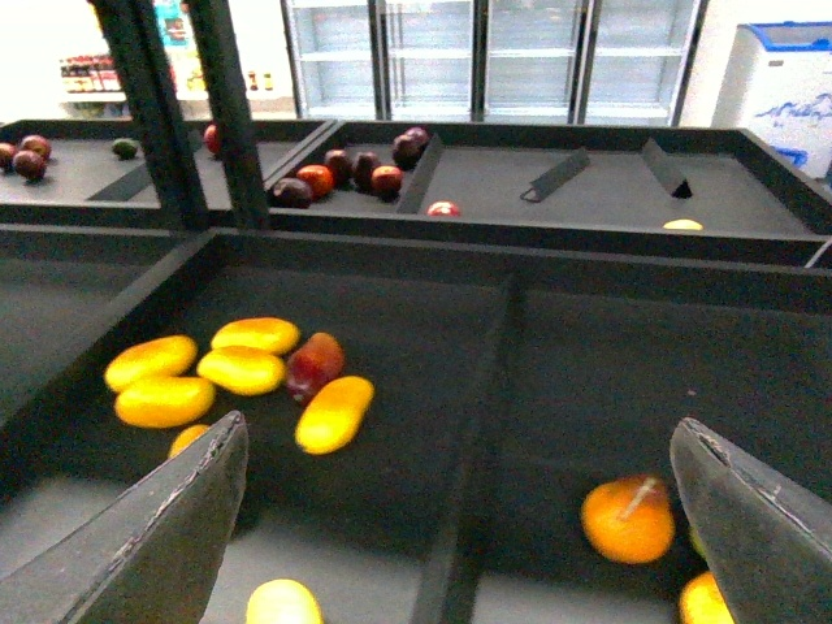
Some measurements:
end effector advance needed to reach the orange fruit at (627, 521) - 229 millimetres
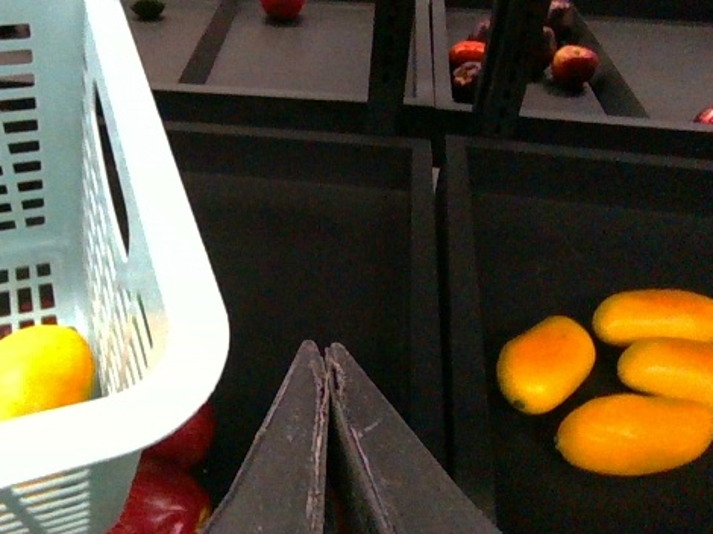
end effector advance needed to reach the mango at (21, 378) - 141 millimetres
